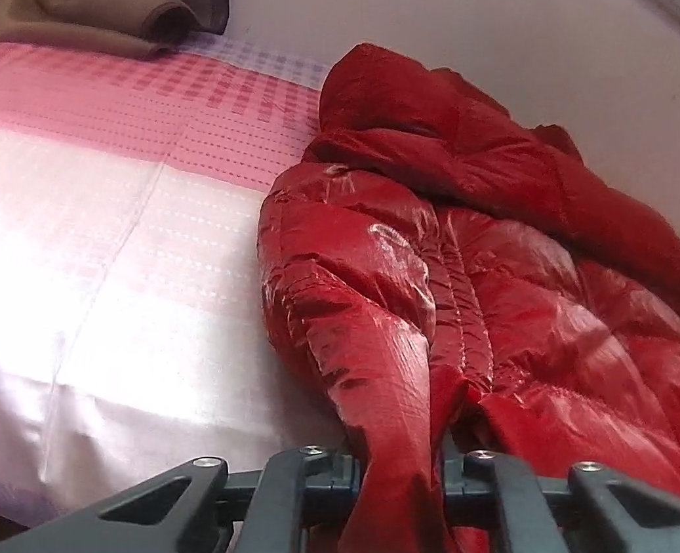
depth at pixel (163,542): 0.069 meters.
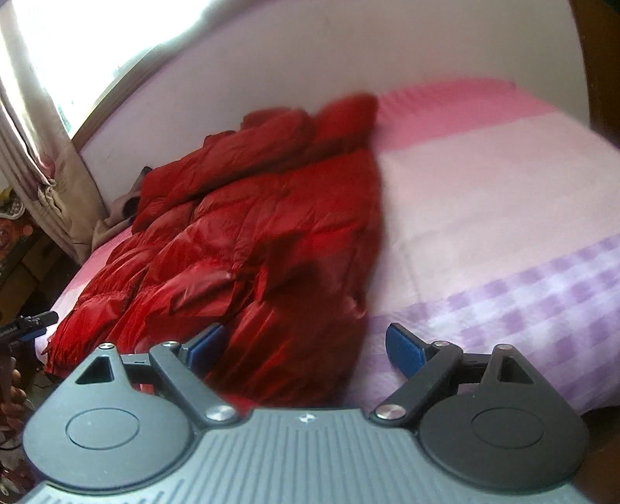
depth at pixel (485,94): 0.377 meters.
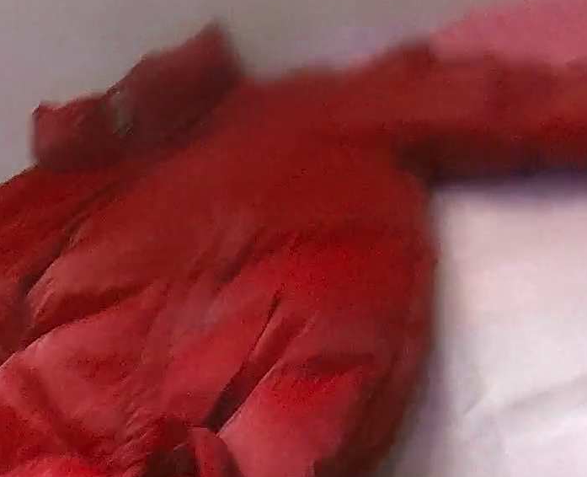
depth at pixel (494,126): 0.351 meters.
